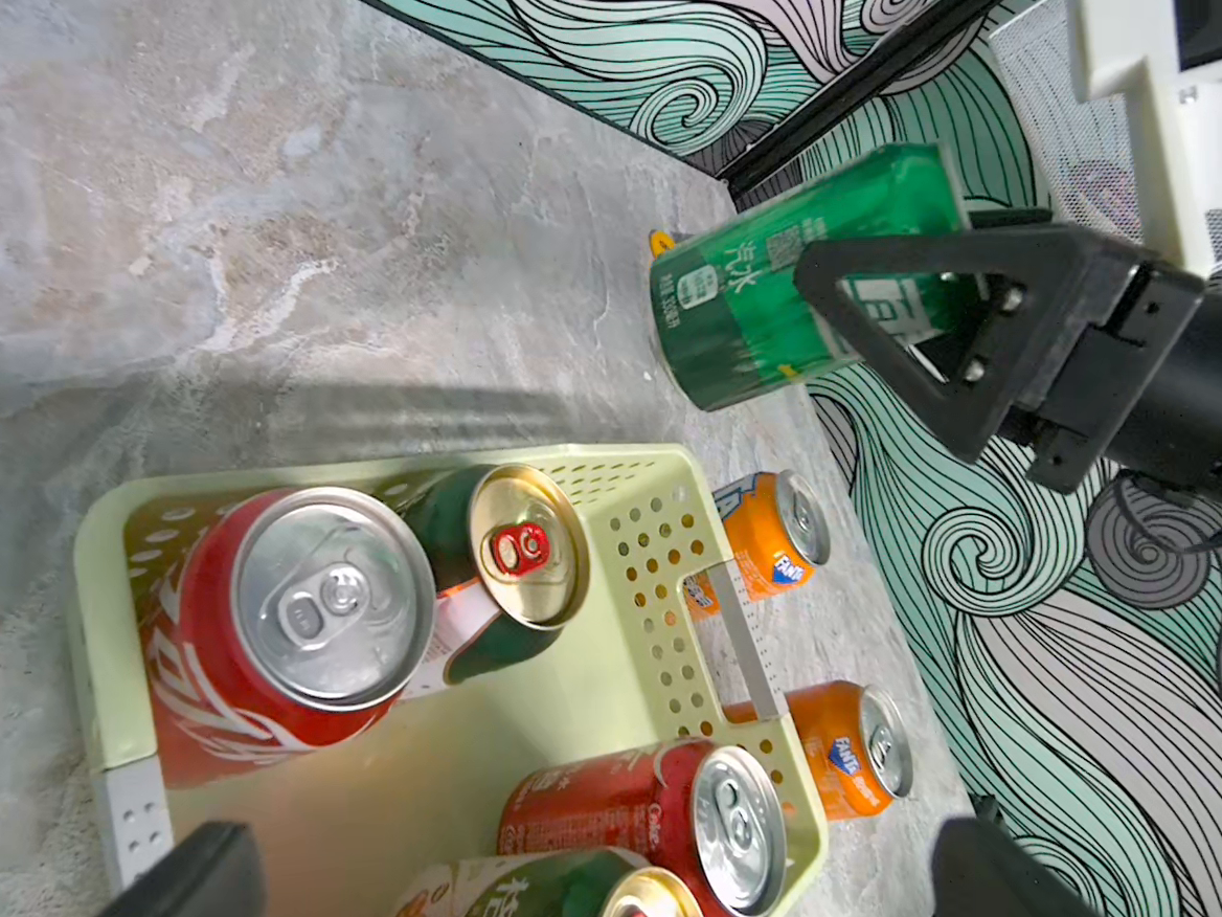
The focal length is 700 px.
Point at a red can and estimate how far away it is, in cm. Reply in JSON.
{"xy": [680, 803], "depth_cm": 25.0}
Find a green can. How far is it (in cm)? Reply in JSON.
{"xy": [743, 336], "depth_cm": 26.5}
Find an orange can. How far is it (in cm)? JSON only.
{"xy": [847, 716], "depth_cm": 37.0}
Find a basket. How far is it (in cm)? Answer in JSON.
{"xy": [359, 812], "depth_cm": 27.4}
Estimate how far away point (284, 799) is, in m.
0.257
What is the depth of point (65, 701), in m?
0.226
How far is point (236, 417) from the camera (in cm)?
30.1
